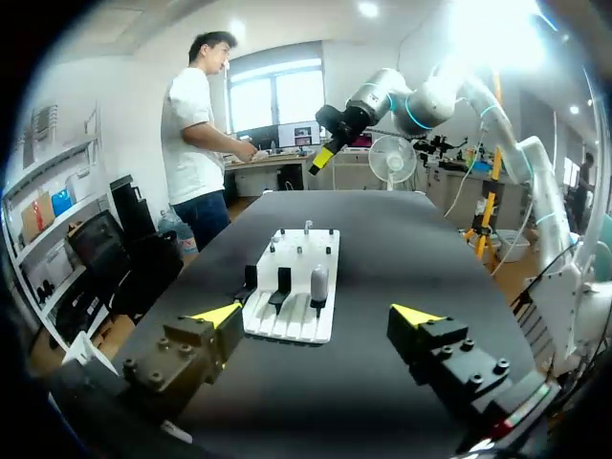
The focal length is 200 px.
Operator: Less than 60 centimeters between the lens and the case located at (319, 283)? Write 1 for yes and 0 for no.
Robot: 1
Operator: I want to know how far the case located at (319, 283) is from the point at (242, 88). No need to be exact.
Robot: Approximately 355 centimeters
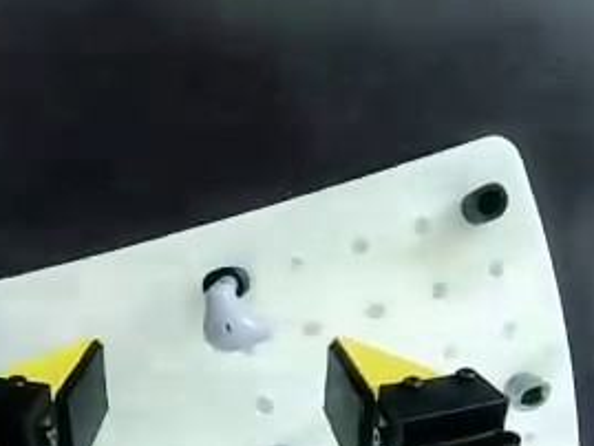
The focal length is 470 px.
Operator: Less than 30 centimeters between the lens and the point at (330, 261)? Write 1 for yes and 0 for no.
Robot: 1
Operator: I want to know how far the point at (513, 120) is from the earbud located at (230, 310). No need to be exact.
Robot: Approximately 11 centimeters
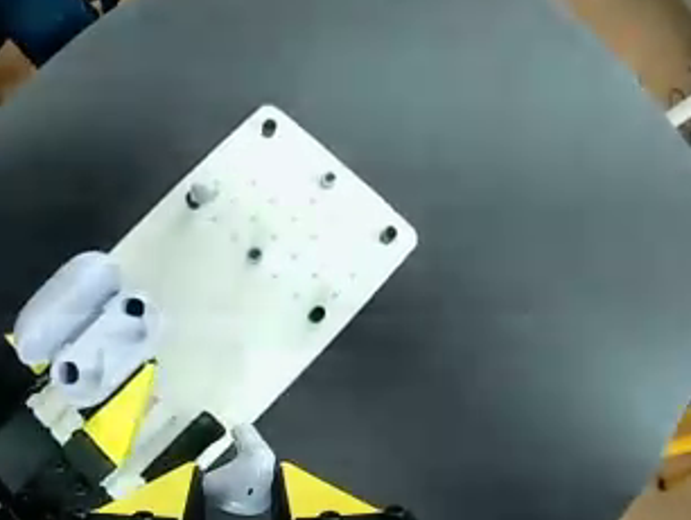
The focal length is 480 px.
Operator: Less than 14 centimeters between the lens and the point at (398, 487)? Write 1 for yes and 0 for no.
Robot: 0
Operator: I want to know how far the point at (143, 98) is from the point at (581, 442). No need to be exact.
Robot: Approximately 48 centimeters
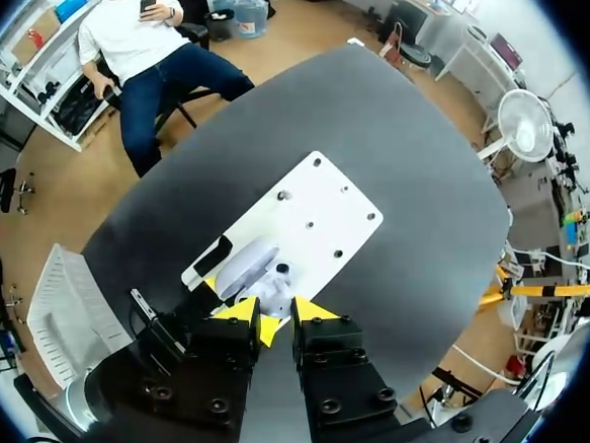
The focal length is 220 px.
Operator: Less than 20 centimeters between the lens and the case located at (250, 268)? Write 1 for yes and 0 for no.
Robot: 1
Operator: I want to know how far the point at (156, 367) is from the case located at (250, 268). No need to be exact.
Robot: Approximately 12 centimeters
